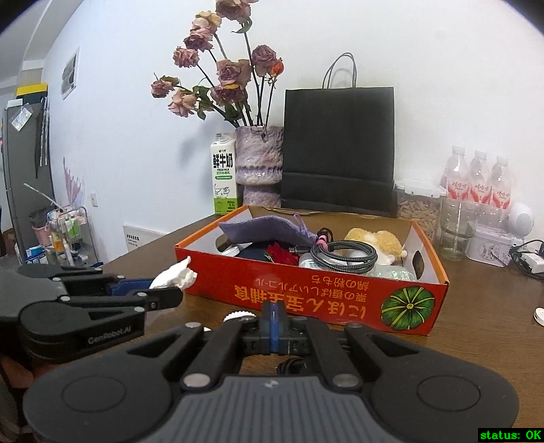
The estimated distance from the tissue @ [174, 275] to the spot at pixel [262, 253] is 19.0 centimetres.
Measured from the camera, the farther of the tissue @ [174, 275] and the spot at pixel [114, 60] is the spot at pixel [114, 60].
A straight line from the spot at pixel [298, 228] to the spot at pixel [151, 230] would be 97.5 centimetres long.
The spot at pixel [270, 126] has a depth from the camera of 56.6 centimetres.
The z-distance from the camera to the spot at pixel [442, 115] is 44.7 centimetres.
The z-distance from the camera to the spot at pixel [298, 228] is 34.5 centimetres.
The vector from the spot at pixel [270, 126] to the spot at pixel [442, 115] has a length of 43.4 centimetres.
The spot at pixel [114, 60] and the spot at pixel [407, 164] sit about 146.3 centimetres from each other.
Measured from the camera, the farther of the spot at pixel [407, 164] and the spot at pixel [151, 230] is the spot at pixel [151, 230].
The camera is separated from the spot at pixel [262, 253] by 39.2 centimetres.
